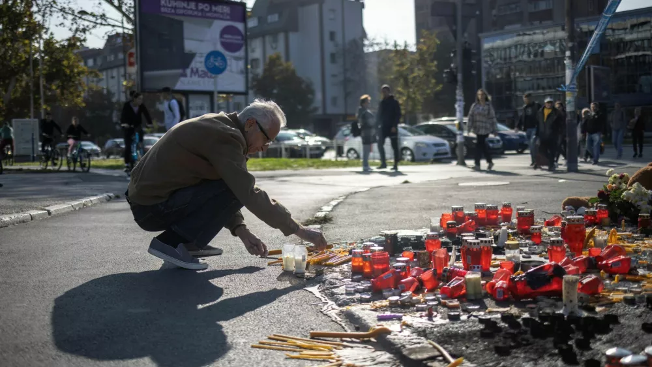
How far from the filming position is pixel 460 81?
73.5 ft

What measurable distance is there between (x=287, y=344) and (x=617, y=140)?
24.3 meters

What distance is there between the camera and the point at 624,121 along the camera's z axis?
25.0 metres

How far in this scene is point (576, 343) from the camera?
10.3 ft

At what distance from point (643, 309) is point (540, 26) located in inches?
1953

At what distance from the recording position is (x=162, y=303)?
439 centimetres

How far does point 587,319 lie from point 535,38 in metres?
50.1

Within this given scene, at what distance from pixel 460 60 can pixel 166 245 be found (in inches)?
716

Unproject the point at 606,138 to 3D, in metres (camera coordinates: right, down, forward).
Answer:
(17.61, -2.80, 44.72)

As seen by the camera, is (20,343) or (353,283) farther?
(353,283)

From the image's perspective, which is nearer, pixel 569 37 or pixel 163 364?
pixel 163 364

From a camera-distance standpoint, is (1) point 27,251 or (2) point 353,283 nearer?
(2) point 353,283

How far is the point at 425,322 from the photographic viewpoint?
371 cm

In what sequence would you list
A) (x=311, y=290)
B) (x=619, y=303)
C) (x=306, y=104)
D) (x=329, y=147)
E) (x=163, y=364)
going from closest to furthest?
(x=163, y=364) < (x=619, y=303) < (x=311, y=290) < (x=329, y=147) < (x=306, y=104)

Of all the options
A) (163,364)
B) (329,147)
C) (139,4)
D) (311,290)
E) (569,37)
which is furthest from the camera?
(329,147)

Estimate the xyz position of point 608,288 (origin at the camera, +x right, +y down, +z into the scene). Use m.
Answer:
(1.65, 0.61, 4.16)

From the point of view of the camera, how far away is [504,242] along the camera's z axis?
583 centimetres

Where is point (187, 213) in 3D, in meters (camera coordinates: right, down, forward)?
(-1.00, 0.22, 5.14)

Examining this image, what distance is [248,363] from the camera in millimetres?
3268

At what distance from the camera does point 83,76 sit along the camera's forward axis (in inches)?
1729

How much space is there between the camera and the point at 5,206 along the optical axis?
9.95 meters

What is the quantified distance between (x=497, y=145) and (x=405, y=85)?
33160 mm

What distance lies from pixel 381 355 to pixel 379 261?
5.03 ft
